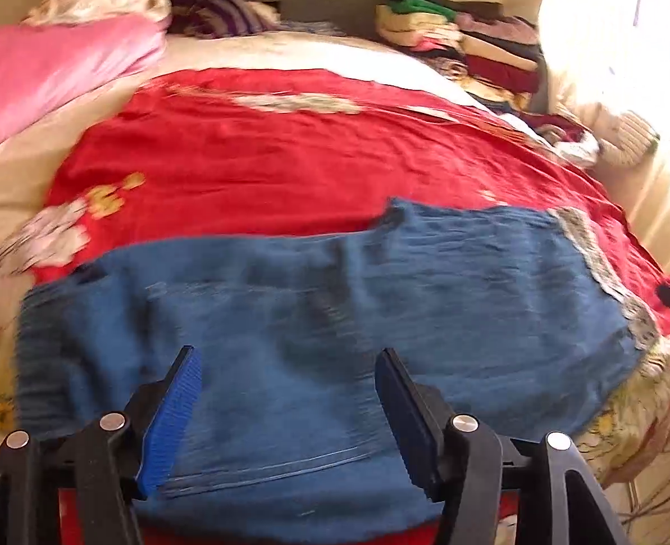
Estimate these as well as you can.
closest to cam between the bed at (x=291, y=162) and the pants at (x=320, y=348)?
pants

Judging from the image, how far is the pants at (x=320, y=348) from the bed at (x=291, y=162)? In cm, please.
20.7

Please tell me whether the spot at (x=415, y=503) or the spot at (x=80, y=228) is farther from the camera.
spot at (x=80, y=228)

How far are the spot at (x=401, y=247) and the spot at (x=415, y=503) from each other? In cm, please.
16.8

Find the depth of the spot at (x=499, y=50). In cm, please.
143.2

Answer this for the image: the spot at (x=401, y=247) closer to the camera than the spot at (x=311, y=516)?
No.

